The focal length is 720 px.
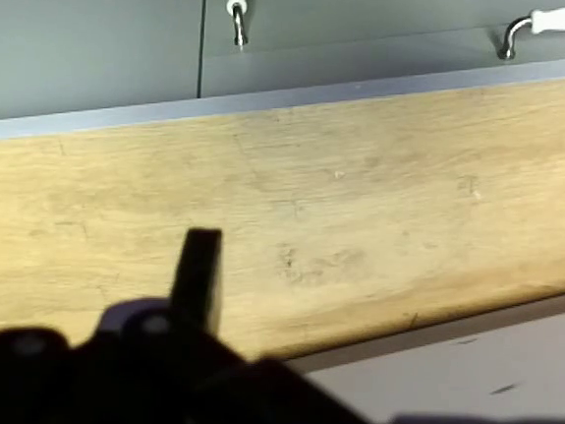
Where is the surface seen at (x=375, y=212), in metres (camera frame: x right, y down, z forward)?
(0.060, 0.000, 0.465)

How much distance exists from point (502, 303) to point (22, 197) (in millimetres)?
332

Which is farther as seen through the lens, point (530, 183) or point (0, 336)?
point (530, 183)

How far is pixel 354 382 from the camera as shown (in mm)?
459

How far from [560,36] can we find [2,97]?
39.4cm

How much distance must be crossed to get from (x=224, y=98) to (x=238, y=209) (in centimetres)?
7.1

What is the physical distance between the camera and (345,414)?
0.292 ft

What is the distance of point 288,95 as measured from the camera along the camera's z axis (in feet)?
1.405

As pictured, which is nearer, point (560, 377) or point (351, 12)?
point (560, 377)

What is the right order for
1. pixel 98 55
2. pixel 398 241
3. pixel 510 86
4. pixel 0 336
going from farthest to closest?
pixel 98 55
pixel 398 241
pixel 510 86
pixel 0 336

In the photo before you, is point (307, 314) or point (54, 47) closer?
point (307, 314)

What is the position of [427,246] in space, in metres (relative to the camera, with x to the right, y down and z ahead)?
(0.096, 0.023, 0.482)

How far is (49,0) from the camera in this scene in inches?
26.16

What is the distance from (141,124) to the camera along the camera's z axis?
0.419m

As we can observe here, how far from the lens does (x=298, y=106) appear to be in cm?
42.2

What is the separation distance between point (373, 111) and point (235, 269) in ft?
0.453

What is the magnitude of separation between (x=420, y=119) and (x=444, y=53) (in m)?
0.105

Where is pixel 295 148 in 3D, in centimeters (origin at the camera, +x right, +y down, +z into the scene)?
(0.8, -3.9, 43.7)

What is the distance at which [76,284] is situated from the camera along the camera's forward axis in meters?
0.472

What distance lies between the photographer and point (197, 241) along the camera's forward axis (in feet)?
0.488

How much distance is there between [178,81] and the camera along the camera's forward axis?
1.674ft

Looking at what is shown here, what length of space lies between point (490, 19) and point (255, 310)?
0.287 metres

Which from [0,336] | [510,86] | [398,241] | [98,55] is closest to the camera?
[0,336]
